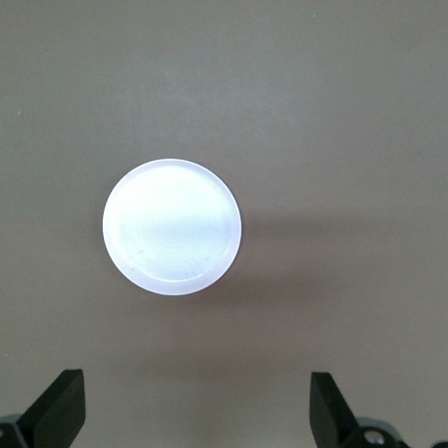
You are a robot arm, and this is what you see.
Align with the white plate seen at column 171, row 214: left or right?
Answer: Left.
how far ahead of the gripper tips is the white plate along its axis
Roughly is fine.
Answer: 0.37 m.
